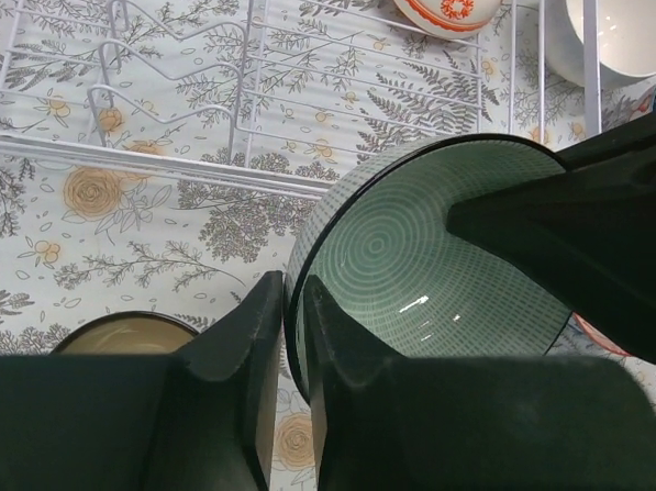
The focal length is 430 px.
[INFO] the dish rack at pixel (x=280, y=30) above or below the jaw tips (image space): above
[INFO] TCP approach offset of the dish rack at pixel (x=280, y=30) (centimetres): 28
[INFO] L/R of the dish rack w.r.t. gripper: left
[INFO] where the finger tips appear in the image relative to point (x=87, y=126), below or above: below
